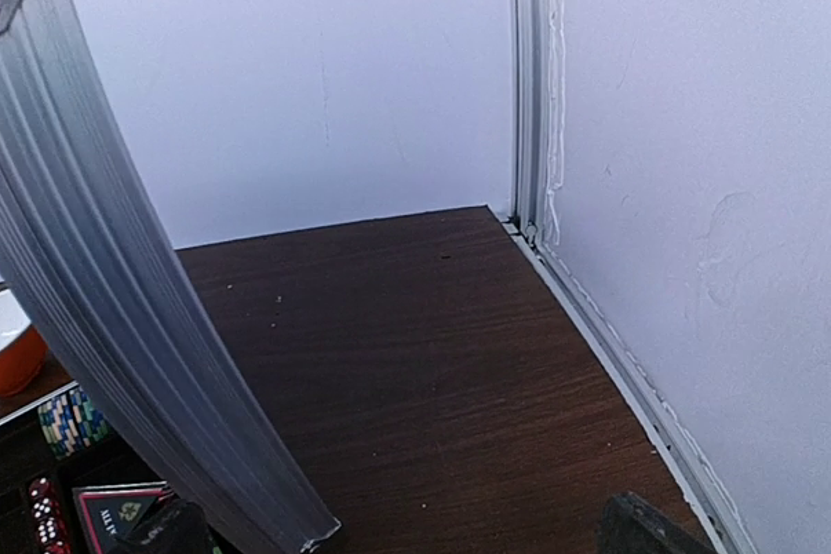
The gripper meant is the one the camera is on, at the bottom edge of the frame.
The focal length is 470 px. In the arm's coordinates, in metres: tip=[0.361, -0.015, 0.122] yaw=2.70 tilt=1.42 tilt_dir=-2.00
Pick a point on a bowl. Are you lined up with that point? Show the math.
Bowl: pixel (18, 349)
Where the gripper would land if it went straight down: below the picture
Error right in the picture ≈ -0.289 m
Error up in the picture ≈ 0.150 m
Picture right, in the arm's axes = (cos(yaw), sin(yaw)) = (cos(2.70), sin(2.70)) = (-0.904, 0.427)
Picture up, in the arm's axes = (-sin(yaw), cos(yaw)) = (-0.427, -0.904)
Move = error right × picture right + error up × picture up = -0.289 × (-0.904, 0.427) + 0.150 × (-0.427, -0.904) = (0.197, -0.259) m
Goal = tip + move = (0.361, -0.015) + (0.197, -0.259) = (0.558, -0.274) m
Distance to move = √(0.197² + (-0.259)²) = 0.325 m
Lined up (within 0.02 m)? 0.325 ≥ 0.02, so no
